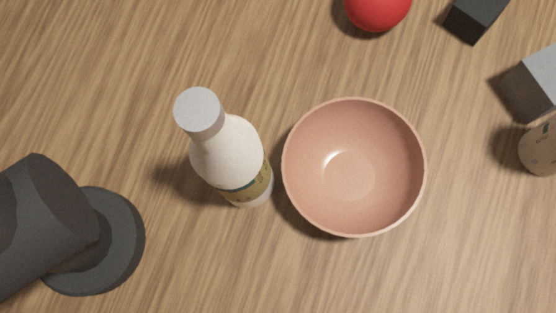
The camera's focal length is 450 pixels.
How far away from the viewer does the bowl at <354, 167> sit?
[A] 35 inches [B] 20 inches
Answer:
B
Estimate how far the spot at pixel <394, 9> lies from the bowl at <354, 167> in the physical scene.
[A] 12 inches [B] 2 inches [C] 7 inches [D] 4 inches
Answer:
C
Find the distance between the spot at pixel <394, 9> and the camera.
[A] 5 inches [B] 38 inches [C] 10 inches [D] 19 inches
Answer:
D
